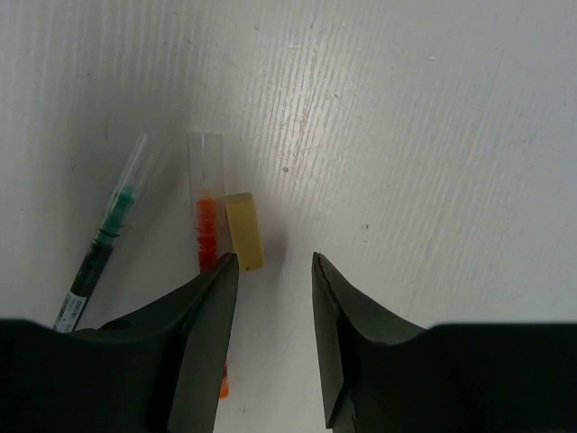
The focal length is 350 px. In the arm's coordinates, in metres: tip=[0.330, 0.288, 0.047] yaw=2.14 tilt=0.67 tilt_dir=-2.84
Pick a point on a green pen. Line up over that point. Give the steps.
Green pen: pixel (147, 151)
Where the gripper would land: (263, 238)
Gap right in the image ≈ -0.053 m
Gap up in the image ≈ 0.045 m
Image right, in the arm's axes = (cos(yaw), sin(yaw)) = (cos(2.14), sin(2.14)) = (-0.539, 0.842)
Image up, in the arm's axes = (-sin(yaw), cos(yaw)) = (-0.842, -0.539)
Move = gap right * image right + gap up * image up = -0.053 * (-0.539, 0.842) + 0.045 * (-0.842, -0.539) = (-0.009, -0.069) m
Goal = tip + move = (0.330, 0.288) + (-0.009, -0.069) = (0.321, 0.219) m
Length of the move = sqrt((-0.009)^2 + (-0.069)^2) = 0.070 m
Lined up before moving (within 0.02 m)? 0.070 >= 0.02, so no
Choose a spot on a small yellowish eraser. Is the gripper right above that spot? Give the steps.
Small yellowish eraser: pixel (241, 209)
Where the gripper would land: (263, 238)
Gap right in the image ≈ -0.012 m
Gap up in the image ≈ 0.020 m
Image right, in the arm's axes = (cos(yaw), sin(yaw)) = (cos(2.14), sin(2.14)) = (-0.539, 0.842)
Image up, in the arm's axes = (-sin(yaw), cos(yaw)) = (-0.842, -0.539)
Move = gap right * image right + gap up * image up = -0.012 * (-0.539, 0.842) + 0.020 * (-0.842, -0.539) = (-0.010, -0.021) m
Goal = tip + move = (0.330, 0.288) + (-0.010, -0.021) = (0.320, 0.267) m
Length of the move = sqrt((-0.010)^2 + (-0.021)^2) = 0.023 m
Lined up (within 0.02 m)? 0.023 >= 0.02, so no
